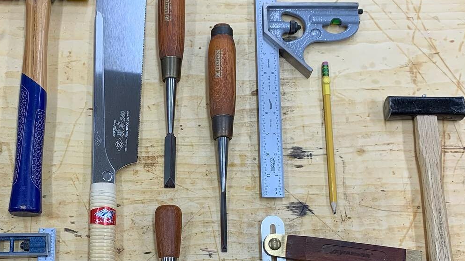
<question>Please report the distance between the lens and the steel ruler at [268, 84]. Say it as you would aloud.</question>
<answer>Thirty-two inches.</answer>
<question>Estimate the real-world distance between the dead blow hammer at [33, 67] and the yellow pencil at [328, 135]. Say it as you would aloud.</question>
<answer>Fifteen inches.</answer>
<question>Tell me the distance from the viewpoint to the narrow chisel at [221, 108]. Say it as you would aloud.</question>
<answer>Thirty-one inches.</answer>
